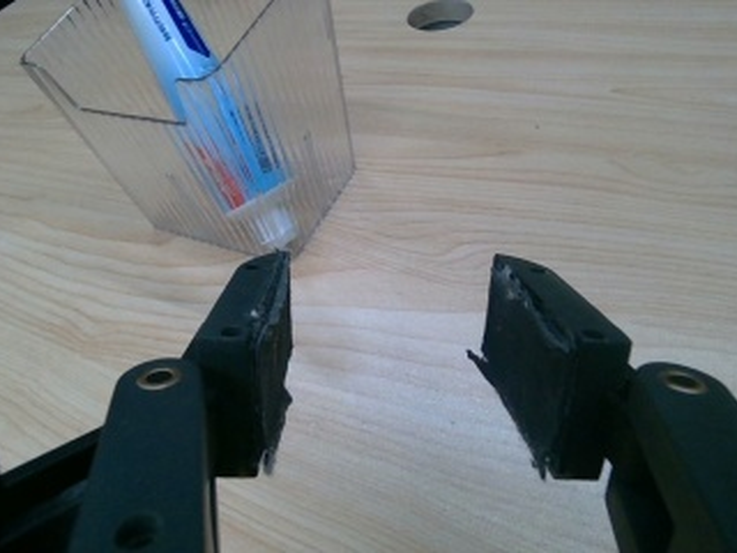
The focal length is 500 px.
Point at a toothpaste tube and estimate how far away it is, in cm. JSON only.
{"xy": [229, 141], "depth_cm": 19.0}
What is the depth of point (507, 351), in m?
0.094
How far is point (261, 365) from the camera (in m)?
0.076
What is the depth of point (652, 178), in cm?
23.9
